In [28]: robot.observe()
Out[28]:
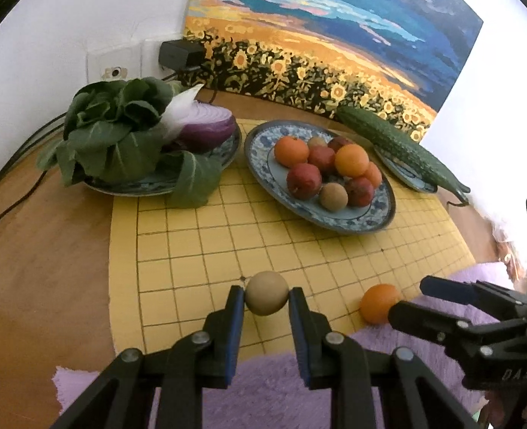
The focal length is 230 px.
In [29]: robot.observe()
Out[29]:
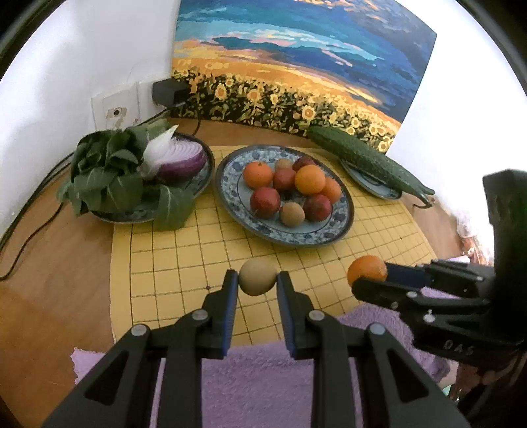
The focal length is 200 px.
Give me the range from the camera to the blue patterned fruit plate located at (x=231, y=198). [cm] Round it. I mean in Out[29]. 22 cm.
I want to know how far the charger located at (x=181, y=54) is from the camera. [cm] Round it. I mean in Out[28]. 26 cm.
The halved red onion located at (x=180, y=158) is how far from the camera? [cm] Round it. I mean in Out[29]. 18 cm.
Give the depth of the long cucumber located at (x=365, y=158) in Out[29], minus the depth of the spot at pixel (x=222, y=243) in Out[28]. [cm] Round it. 12 cm.
